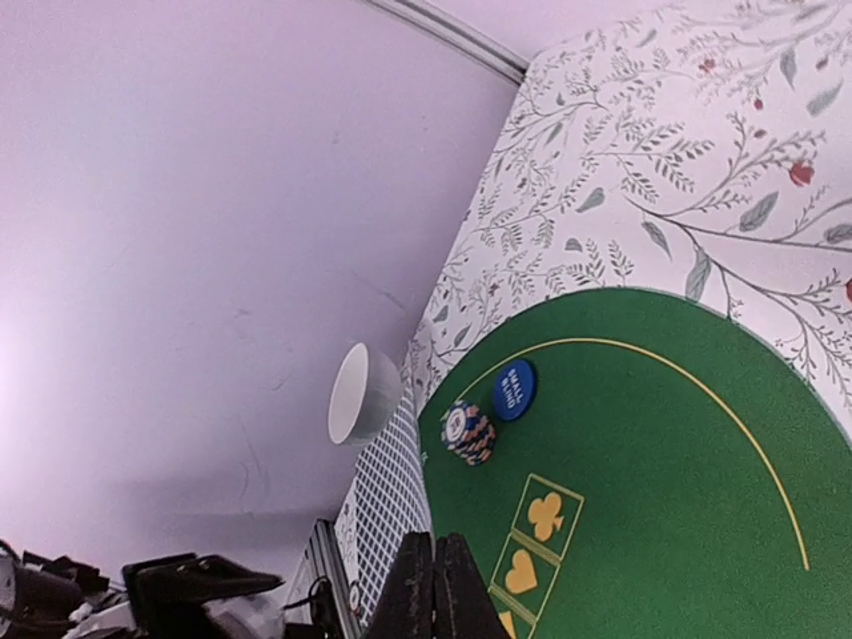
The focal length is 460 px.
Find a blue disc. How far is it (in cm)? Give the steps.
Pixel: (515, 380)
Endpoints: (514, 361), (514, 420)
Size in the image = 420 - 361 = 59 px
Actual size ~ 4.6 cm
Distance = focal length * actual size / size in the image = 460 * 4.6 / 59 = 35.9 cm
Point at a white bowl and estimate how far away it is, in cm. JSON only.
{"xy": [368, 385], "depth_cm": 46.2}
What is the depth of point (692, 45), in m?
0.264
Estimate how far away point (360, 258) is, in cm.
57.5
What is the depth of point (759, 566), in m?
0.141
